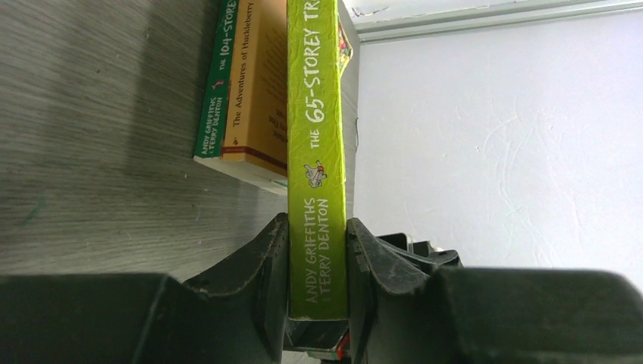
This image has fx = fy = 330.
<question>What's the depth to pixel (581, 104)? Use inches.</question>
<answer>Roughly 20.6 in.</answer>
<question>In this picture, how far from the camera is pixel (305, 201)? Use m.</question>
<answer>Roughly 0.127 m.</answer>
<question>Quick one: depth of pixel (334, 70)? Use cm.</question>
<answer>Roughly 13.6 cm.</answer>
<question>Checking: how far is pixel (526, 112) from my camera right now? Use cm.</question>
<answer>Roughly 55.0 cm.</answer>
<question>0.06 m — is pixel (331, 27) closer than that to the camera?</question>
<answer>No.</answer>
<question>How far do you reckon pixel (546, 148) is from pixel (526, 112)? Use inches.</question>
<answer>Roughly 2.7 in.</answer>
